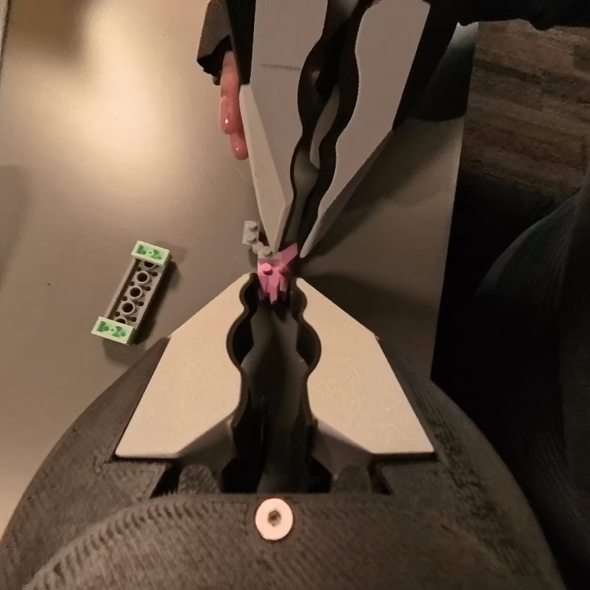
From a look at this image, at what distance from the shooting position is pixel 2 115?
0.167 m

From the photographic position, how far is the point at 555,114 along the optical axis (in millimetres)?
1288

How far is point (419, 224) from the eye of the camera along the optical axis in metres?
0.181

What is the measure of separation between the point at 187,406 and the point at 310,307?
5.6 centimetres

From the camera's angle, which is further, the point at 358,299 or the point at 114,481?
the point at 358,299

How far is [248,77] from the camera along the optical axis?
0.112 metres

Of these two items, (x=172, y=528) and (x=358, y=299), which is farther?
(x=358, y=299)

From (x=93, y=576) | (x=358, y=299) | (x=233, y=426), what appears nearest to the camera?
(x=93, y=576)

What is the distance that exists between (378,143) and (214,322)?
100 millimetres

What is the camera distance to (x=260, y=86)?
0.114 meters

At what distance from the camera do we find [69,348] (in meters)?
0.131

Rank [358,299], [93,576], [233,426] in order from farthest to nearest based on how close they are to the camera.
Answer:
[358,299]
[233,426]
[93,576]

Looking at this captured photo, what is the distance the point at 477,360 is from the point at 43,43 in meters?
0.362

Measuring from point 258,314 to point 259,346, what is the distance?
0.016 metres

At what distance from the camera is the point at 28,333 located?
0.131 metres

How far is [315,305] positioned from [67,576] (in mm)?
91

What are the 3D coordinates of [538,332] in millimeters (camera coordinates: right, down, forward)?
(147, 24, 193)

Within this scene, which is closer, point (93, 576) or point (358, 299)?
point (93, 576)

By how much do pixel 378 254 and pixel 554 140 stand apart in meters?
1.514

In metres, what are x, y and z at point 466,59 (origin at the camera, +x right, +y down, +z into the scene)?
(0.120, -0.166, 0.234)

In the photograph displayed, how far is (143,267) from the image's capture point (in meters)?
0.145

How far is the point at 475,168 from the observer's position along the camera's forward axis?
114.4cm

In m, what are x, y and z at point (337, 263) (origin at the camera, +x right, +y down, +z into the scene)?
(0.022, -0.016, 0.165)
